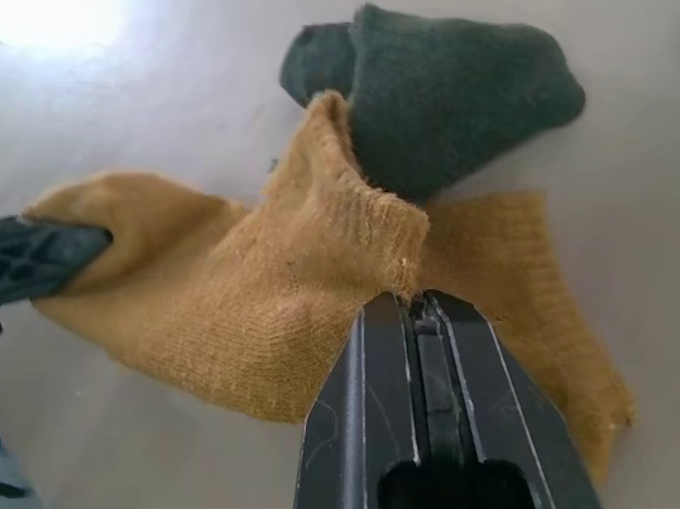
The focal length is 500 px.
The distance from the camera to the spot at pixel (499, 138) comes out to 0.161 metres.
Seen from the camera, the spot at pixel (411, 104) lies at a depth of 0.157 metres.
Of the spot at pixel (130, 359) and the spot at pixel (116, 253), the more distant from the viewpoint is the spot at pixel (116, 253).
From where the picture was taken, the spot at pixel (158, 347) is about 0.153 metres away.
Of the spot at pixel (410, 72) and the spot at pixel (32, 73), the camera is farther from the spot at pixel (32, 73).
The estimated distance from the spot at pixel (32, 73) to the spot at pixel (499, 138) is 0.419 metres.
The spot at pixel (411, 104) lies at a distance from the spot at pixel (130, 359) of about 0.121 metres.
